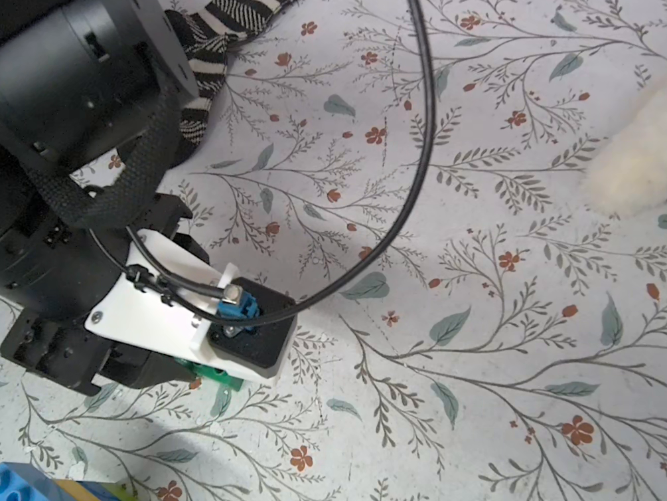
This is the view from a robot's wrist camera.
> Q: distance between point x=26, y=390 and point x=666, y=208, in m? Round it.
~0.47 meters
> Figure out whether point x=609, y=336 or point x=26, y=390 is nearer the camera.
Point x=609, y=336 is closer.
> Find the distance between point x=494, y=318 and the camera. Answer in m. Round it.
Somewhere near 0.29 meters.
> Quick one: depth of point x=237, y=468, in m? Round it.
Estimated at 0.27 meters.
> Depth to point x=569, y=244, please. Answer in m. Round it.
Close to 0.30 meters.
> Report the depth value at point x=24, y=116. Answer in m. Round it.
That's 0.15 meters.
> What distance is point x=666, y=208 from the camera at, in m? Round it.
The depth is 0.30 meters.
